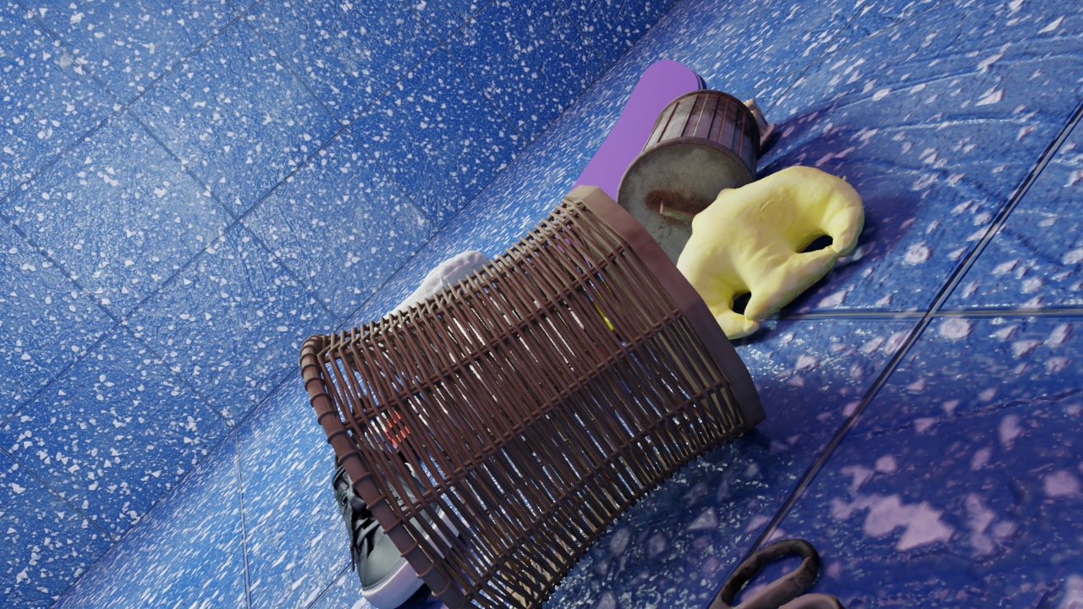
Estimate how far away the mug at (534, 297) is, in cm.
82.9
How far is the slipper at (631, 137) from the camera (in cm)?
96.7
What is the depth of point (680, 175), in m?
0.72
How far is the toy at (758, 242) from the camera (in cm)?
62.4
